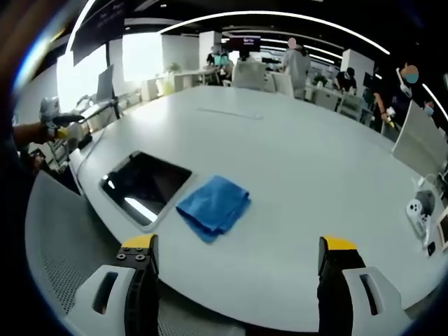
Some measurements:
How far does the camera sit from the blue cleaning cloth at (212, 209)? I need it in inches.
9.0
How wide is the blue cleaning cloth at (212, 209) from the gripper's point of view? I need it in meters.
0.110
